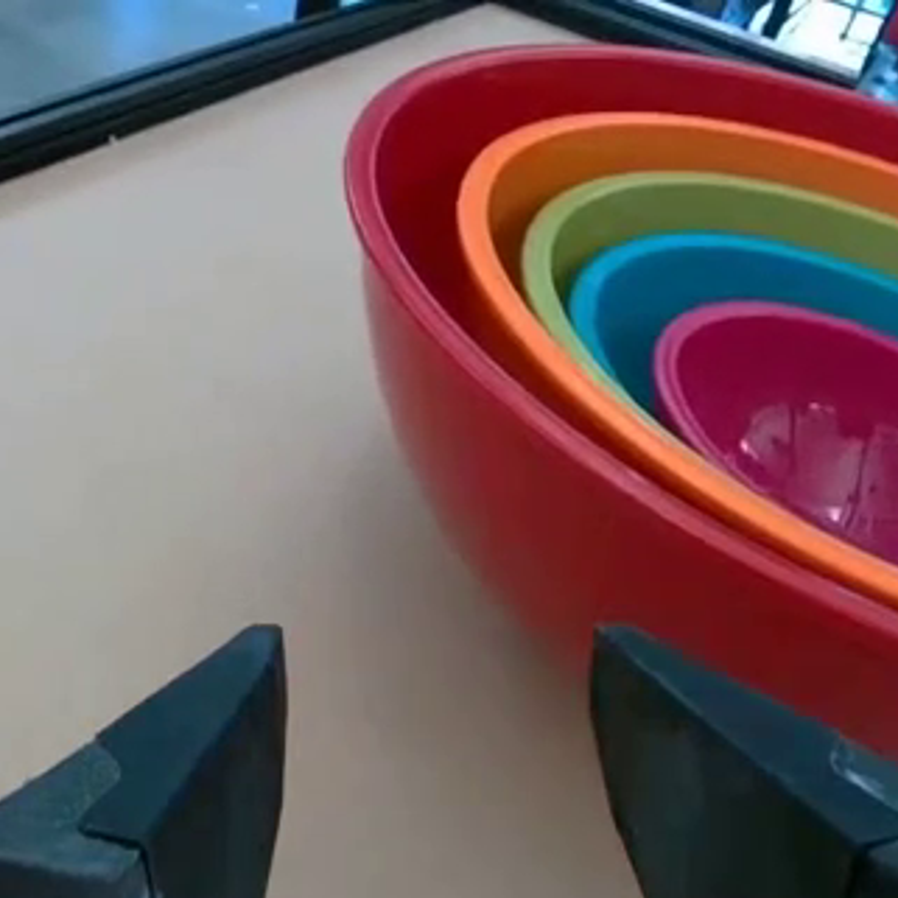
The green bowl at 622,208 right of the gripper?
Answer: yes
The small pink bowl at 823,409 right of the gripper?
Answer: yes
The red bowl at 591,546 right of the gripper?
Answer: yes
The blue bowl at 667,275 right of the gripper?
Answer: yes
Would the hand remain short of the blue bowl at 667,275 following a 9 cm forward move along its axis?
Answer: yes
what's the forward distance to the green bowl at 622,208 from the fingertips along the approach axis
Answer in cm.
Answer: 19.5 cm
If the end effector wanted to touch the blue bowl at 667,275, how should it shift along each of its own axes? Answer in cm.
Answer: 8.4 cm to the right, then 2.9 cm up, then 18.5 cm forward
